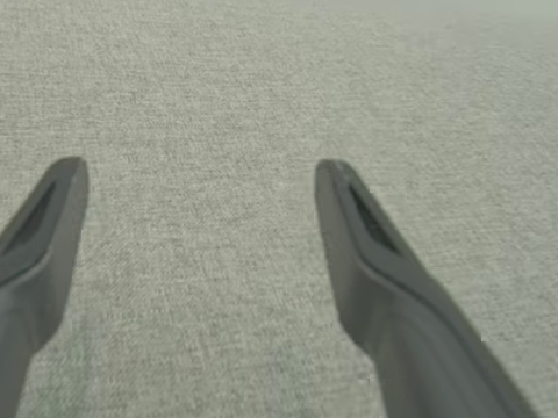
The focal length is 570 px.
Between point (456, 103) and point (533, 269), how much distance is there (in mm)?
94

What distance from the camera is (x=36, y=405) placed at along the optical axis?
0.113 meters

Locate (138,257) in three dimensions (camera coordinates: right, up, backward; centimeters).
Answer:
(-3.6, -1.3, -14.6)

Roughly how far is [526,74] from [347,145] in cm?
15.4

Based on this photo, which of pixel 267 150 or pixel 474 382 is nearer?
pixel 474 382

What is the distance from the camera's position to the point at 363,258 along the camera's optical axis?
85mm

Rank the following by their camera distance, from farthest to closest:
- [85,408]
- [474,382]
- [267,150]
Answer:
[267,150]
[85,408]
[474,382]

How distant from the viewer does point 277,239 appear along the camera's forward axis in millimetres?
166

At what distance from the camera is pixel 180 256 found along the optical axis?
0.493 ft

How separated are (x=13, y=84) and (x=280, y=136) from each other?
0.095 meters

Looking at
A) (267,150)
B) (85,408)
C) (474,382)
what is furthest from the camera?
(267,150)

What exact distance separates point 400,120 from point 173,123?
0.312 feet

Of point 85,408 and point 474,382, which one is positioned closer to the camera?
point 474,382

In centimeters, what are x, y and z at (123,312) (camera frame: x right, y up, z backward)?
(-3.7, -2.5, -13.3)

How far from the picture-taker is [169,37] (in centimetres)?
23.5

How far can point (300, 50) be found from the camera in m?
0.260

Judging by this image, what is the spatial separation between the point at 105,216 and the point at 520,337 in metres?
0.118

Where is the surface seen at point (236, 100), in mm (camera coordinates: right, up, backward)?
(-16, 41, -210)

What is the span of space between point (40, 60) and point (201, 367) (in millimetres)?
129

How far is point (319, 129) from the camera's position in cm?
21.2

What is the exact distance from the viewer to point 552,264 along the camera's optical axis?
0.647 ft

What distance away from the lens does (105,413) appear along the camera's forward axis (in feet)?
0.385
